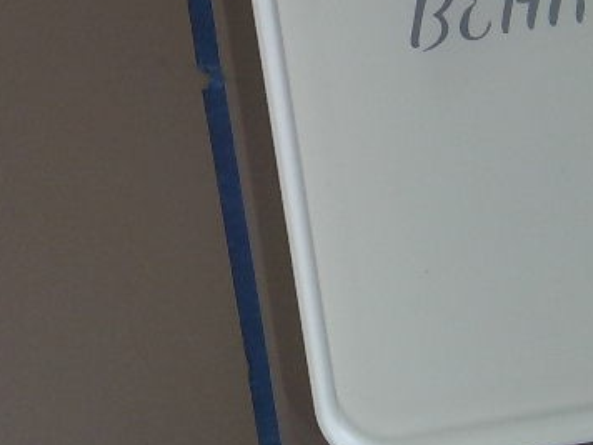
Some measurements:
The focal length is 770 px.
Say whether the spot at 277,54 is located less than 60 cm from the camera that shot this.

yes

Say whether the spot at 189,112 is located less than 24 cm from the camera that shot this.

no

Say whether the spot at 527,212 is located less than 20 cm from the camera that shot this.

no

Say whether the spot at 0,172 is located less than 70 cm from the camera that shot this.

yes

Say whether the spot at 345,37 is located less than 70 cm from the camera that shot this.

yes

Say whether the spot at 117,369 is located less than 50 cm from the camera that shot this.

yes

